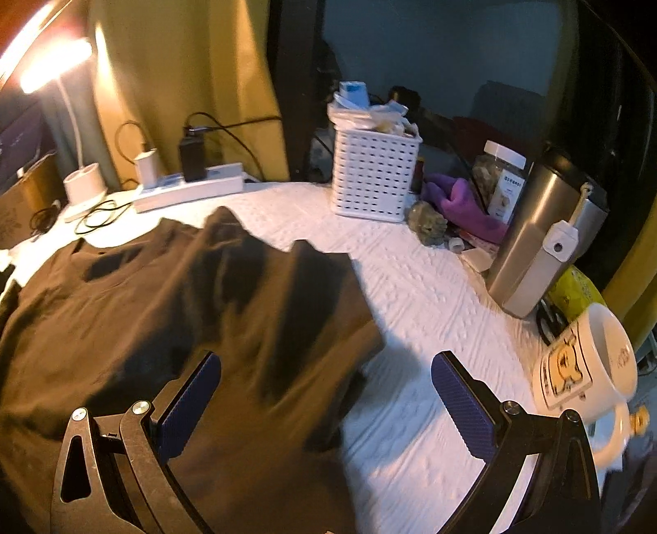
> Estimate the camera's range to the point at <484, 379>.
A: 16.7 centimetres
B: 30.4 centimetres
A
> What distance separates the point at <278, 104> from the point at <299, 325>?
A: 10.8 centimetres
B: 30.9 centimetres
C: 15.3 centimetres
D: 21.8 centimetres
B
> Straight-line distance, the point at <484, 379> to the point at <403, 268>?
A: 52.9 centimetres
B: 13.9 centimetres
C: 27.1 centimetres
B
> What's the range from the camera to the point at <403, 268>?
A: 12.3 centimetres
B: 25.5 centimetres
B
> farther from camera: the point at <278, 104> or the point at <520, 359>?
A: the point at <520, 359>
B: the point at <278, 104>
B
> What's the camera depth reading for the point at <407, 265>?
A: 25.8 centimetres
B: 39.0 centimetres
A
> checking depth order, the point at <418, 239> or the point at <299, 325> nearer the camera?
A: the point at <299, 325>
B: the point at <418, 239>
A
